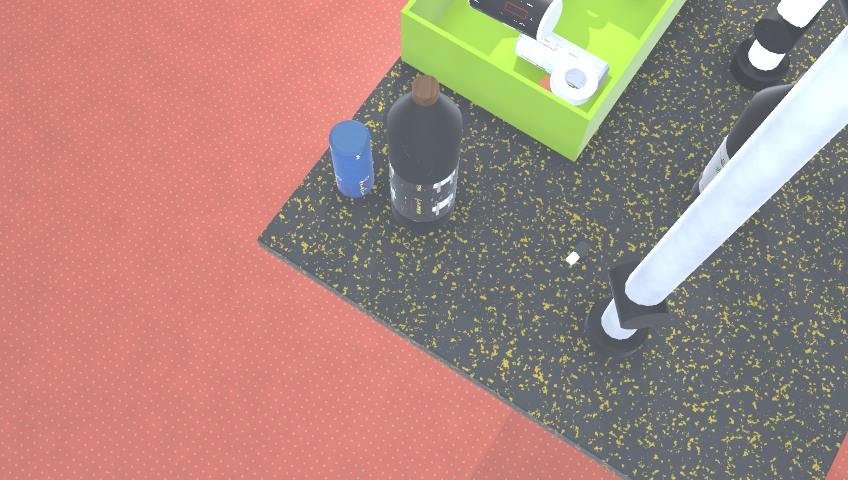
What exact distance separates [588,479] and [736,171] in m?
1.24

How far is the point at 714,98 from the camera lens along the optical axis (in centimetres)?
133.3

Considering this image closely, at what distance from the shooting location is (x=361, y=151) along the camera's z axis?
3.763ft

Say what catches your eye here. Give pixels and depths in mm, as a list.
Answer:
- plug [578, 252]: 1224 mm
- bottle [424, 156]: 1033 mm

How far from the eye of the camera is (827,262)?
1238mm

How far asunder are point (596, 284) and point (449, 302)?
0.659 ft

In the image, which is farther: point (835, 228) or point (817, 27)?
point (817, 27)

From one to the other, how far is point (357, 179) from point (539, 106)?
0.871ft

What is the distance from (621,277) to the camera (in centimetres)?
105.0

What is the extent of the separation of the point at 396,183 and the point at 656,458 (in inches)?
18.74

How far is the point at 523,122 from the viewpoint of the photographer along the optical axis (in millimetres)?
1286

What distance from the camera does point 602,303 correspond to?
1176 mm

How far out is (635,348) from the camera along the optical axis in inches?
45.58

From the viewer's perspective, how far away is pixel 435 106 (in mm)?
993

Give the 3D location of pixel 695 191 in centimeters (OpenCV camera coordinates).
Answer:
(37.5, -6.7, 125.0)

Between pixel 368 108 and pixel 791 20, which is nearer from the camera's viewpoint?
pixel 791 20

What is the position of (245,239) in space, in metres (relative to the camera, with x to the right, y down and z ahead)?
(-0.405, -0.001, 2.054)

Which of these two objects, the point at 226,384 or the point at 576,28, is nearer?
the point at 576,28
